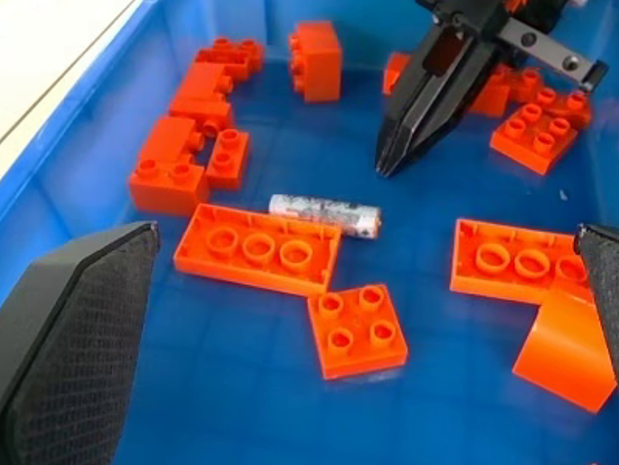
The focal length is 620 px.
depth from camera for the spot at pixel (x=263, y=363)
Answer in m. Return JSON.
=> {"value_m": 0.222}
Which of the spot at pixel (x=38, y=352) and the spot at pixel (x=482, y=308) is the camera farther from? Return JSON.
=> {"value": "spot at pixel (x=482, y=308)"}
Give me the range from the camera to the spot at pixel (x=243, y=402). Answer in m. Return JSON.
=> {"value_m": 0.212}
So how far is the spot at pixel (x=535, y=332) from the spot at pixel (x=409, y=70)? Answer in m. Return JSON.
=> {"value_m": 0.129}
